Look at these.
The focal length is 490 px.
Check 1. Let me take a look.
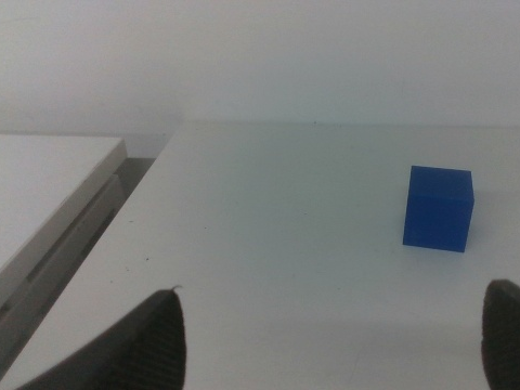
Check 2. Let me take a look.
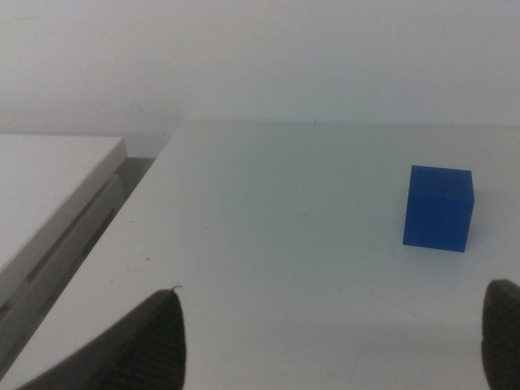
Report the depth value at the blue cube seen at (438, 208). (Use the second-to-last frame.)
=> About 0.383 m.
